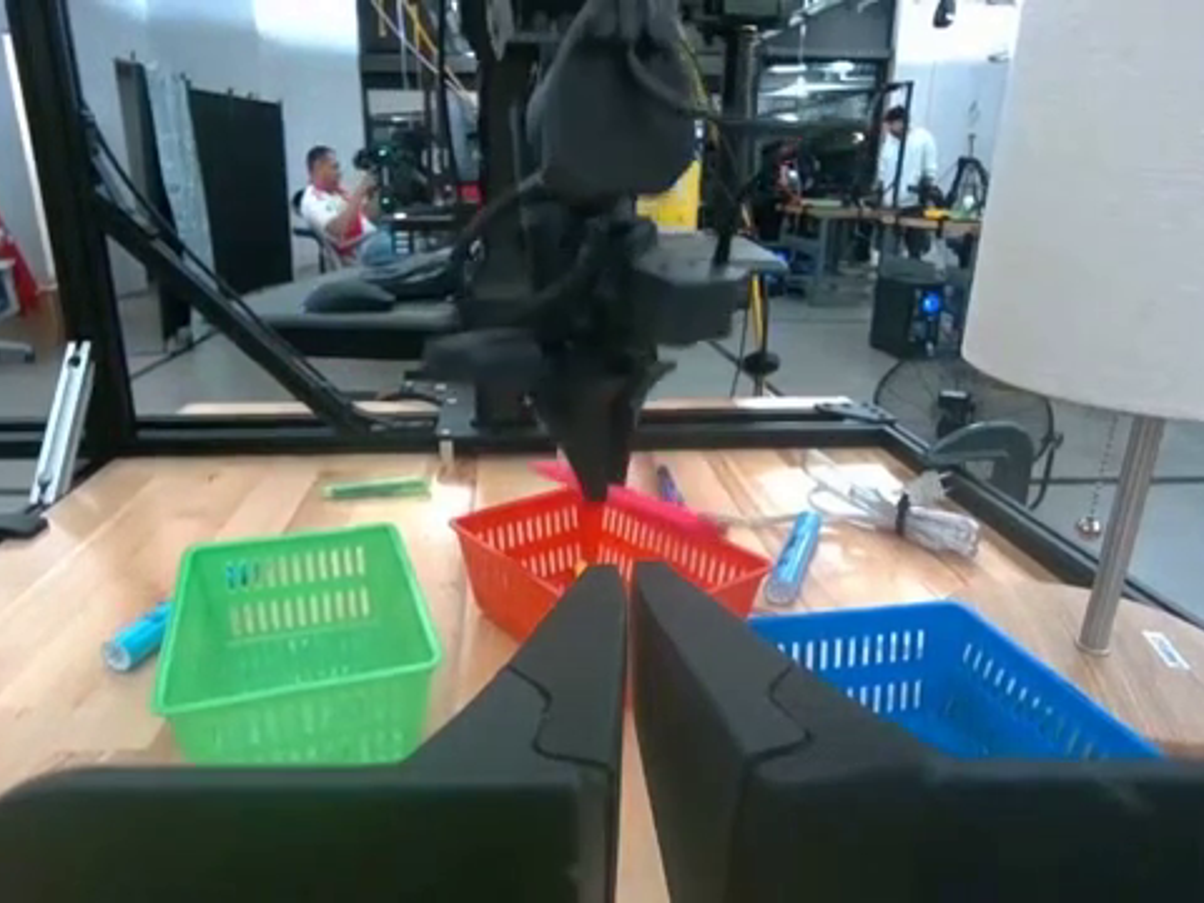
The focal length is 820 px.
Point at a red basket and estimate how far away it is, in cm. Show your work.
Pixel: (533, 538)
Opposite edges: (468, 573), (729, 544)
Apparent size = sqrt((729 - 468)^2 + (573 - 544)^2) = 263 px
True size: about 14.7 cm
Depth = focal length * true size / apparent size = 820 * 14.7 / 263 = 45.8 cm
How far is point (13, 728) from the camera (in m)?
0.382
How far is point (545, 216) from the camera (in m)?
0.391
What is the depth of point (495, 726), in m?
0.062
